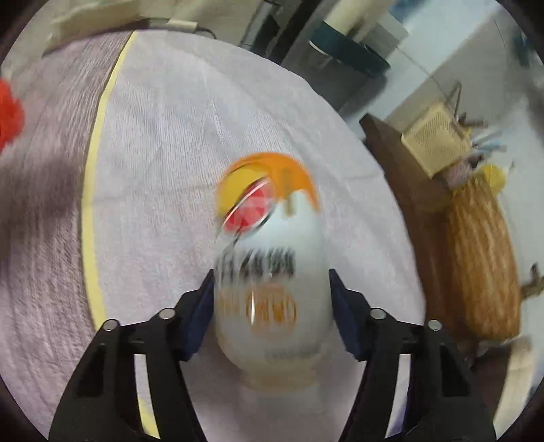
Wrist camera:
The depth of the spot at pixel <210, 368> is 101 millimeters.
Relative to the camera, the spot at pixel <98, 232> sits at a depth of 102 millimeters.
Along the depth axis, the spot at pixel <413, 188> lies beyond the spot at pixel <106, 212> by 223 millimeters.
From where the picture was taken, the spot at pixel <339, 96> is about 508 millimeters away.
